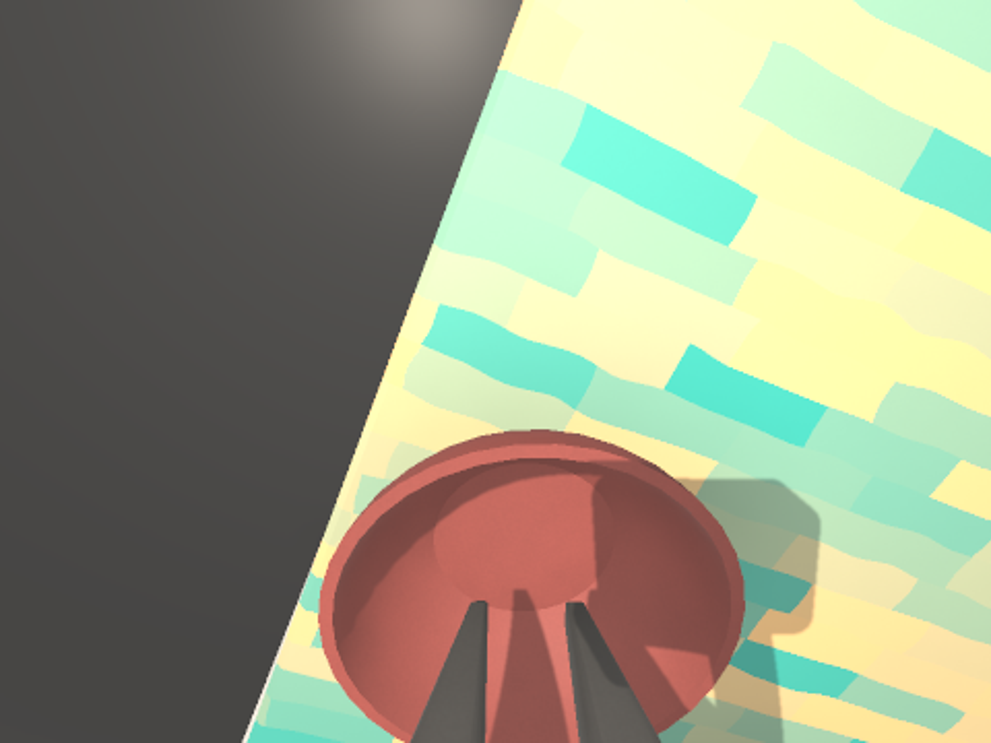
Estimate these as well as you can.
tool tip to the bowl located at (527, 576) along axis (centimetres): 3.0
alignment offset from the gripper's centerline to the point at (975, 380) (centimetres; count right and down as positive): +11.2, -3.6
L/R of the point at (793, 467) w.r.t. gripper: right
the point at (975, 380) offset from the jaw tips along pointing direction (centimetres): 3.8
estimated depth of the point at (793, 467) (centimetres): 15.5
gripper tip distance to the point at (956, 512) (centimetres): 12.5
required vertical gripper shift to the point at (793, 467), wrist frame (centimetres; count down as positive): -1.2
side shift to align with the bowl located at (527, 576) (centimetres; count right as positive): +0.2
